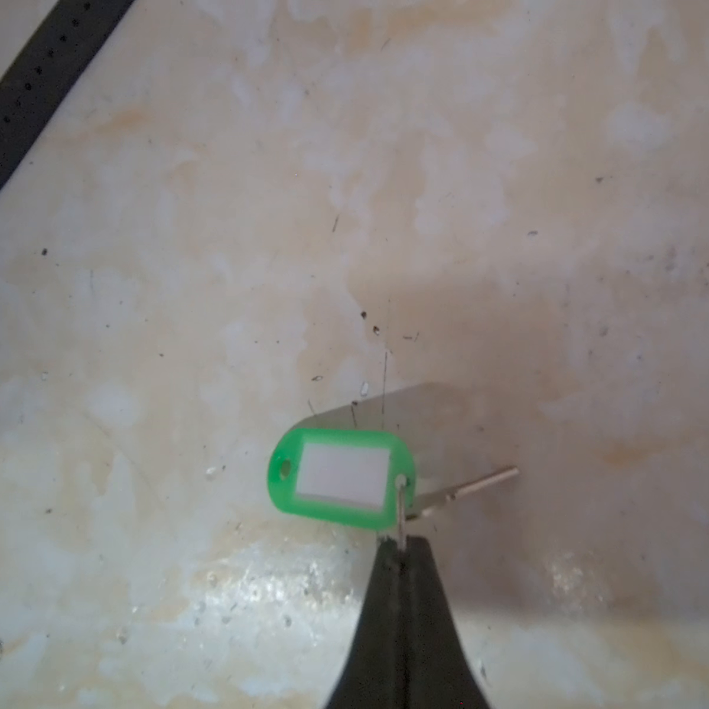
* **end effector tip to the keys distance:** 24 mm.
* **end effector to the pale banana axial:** Pale banana not found.
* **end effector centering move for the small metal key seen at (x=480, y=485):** 23 mm right, 3 mm up.
